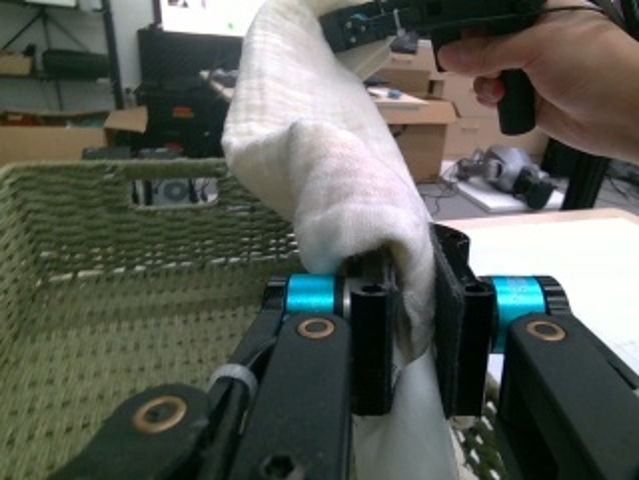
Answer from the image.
**Along the camera's viewing axis, how much farther is the surface at column 204, row 141 than the surface at column 138, row 259? Report lengths in m.**
Just about 2.295 metres.

**Compute the depth of the surface at column 192, row 273 in camera coordinates. Report lengths in m.**
Roughly 0.458 metres from the viewpoint.

**Guess how far the surface at column 258, row 269 is from the lens. Report lengths in m.**
Around 0.468 metres.

**As seen in the photo, which lies farther from the camera: the surface at column 310, row 365 or the surface at column 608, row 229?**
I think the surface at column 608, row 229.

**Range to the surface at column 578, row 167? Report lengths in m.**
That's 1.488 metres.

**Quick check: how far is the surface at column 258, row 269 from the surface at column 310, row 365? Report lengths in m.**
approx 0.411 metres

